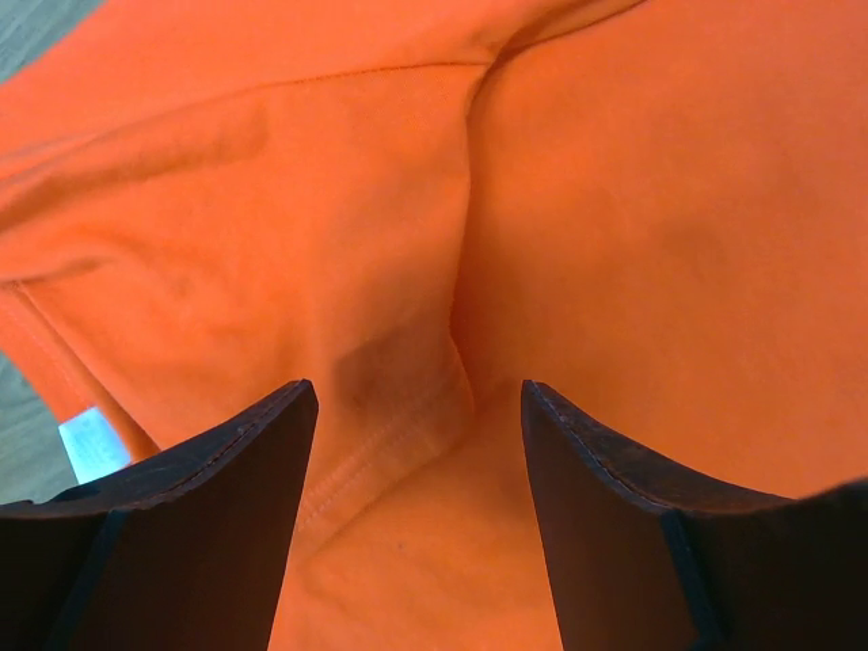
Prompt: Is the gripper's aim within 4 cm of the orange cloth at (408, 206)?
Response: yes

Prompt: Taking the small pale label as the reference point, is the orange cloth at (408, 206) to the right or to the left in the picture?
Response: right

Prompt: To be placed on the orange cloth at (408, 206), does the small pale label have to go down or up in the frame?
Response: up

